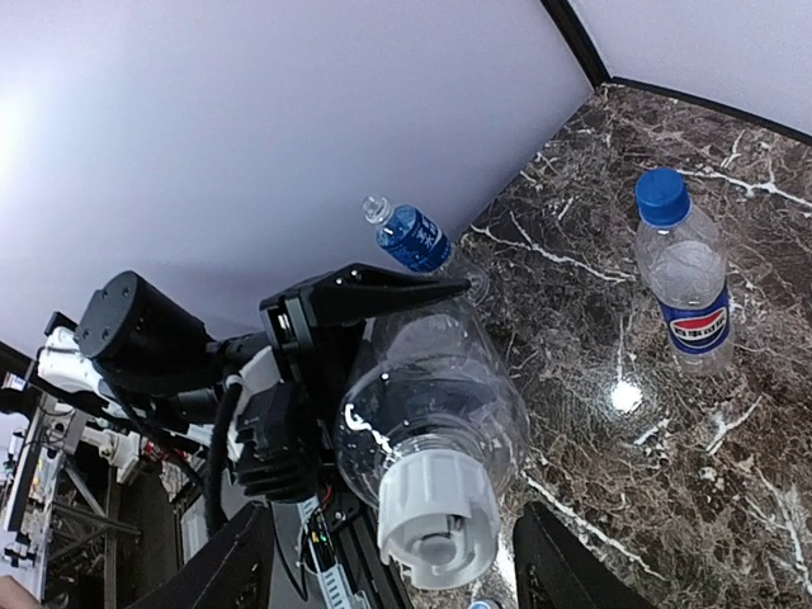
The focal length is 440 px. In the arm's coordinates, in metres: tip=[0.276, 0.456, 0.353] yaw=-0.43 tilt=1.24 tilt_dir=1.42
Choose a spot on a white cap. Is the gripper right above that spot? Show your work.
White cap: at (438, 517)
Spot straight below the gripper: (405, 527)
Offset right in the picture ~ 0.008 m
Offset up in the picture ~ 0.002 m
Picture right, in the arm's axes = (cos(yaw), sin(yaw)) = (cos(-0.43), sin(-0.43)) = (0.909, -0.417)
Picture up, in the arm's axes = (-sin(yaw), cos(yaw)) = (0.417, 0.909)
Move = offset right * picture right + offset up * picture up = 0.008 * (0.909, -0.417) + 0.002 * (0.417, 0.909) = (0.008, -0.002) m
Target = tip + move = (0.276, 0.456) + (0.008, -0.002) = (0.284, 0.454) m
Distance to move = sqrt(0.008**2 + (-0.002)**2) = 0.008 m
Lined up (within 0.02 m)? 0.008 < 0.02, so yes
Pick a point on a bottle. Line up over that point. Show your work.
Bottle: at (680, 244)
Spot straight below the gripper: (405, 527)
Offset right in the picture ~ 0.103 m
Offset up in the picture ~ 0.140 m
Picture right, in the arm's axes = (cos(yaw), sin(yaw)) = (cos(-0.43), sin(-0.43)) = (0.909, -0.417)
Picture up, in the arm's axes = (-sin(yaw), cos(yaw)) = (0.417, 0.909)
Move = offset right * picture right + offset up * picture up = 0.103 * (0.909, -0.417) + 0.140 * (0.417, 0.909) = (0.152, 0.084) m
Target = tip + move = (0.276, 0.456) + (0.152, 0.084) = (0.428, 0.540) m
Distance to move = sqrt(0.152**2 + 0.084**2) = 0.174 m
Already lined up (within 0.02 m)? 0.174 >= 0.02, so no
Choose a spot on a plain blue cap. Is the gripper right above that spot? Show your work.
Plain blue cap: at (664, 202)
Spot straight below the gripper: (405, 527)
Offset right in the picture ~ 0.102 m
Offset up in the picture ~ 0.147 m
Picture right, in the arm's axes = (cos(yaw), sin(yaw)) = (cos(-0.43), sin(-0.43)) = (0.909, -0.417)
Picture up, in the arm's axes = (-sin(yaw), cos(yaw)) = (0.417, 0.909)
Move = offset right * picture right + offset up * picture up = 0.102 * (0.909, -0.417) + 0.147 * (0.417, 0.909) = (0.154, 0.091) m
Target = tip + move = (0.276, 0.456) + (0.154, 0.091) = (0.430, 0.547) m
Distance to move = sqrt(0.154**2 + 0.091**2) = 0.179 m
Lined up (within 0.02 m)? 0.179 >= 0.02, so no
